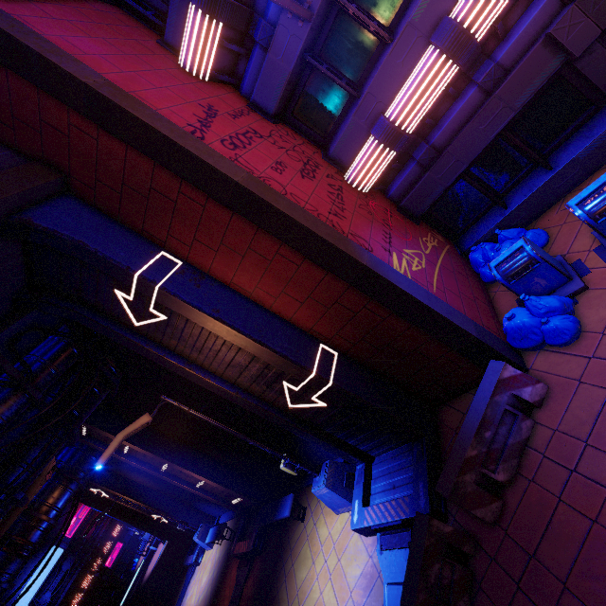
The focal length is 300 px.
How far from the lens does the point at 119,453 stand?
1266cm

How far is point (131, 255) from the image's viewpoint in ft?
18.8

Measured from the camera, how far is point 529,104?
6832 mm

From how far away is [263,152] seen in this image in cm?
633

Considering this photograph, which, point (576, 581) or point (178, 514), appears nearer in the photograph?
point (576, 581)

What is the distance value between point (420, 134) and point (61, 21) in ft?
25.2

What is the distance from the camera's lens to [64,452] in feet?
45.2

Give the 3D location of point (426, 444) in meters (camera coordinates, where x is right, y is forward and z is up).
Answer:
(2.64, 6.48, -3.03)

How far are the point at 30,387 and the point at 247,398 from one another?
4.70 m

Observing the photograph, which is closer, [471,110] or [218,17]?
[218,17]

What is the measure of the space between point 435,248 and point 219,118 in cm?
596

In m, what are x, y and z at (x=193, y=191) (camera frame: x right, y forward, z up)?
(-1.90, 5.27, 1.93)

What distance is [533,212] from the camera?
25.2 ft

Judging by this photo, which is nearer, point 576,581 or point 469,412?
point 576,581

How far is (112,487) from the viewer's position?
55.2 feet

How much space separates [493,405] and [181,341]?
631cm

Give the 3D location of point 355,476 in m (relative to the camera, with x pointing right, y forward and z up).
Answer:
(1.38, 7.98, -4.57)

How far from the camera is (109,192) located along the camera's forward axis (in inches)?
224

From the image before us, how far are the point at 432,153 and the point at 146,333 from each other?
819cm

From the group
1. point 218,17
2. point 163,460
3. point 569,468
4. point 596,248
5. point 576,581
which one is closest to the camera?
point 576,581

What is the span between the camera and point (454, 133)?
7.29 meters

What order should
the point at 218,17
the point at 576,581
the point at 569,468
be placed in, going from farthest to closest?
the point at 218,17 → the point at 569,468 → the point at 576,581

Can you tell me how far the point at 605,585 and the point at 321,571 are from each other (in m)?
6.46
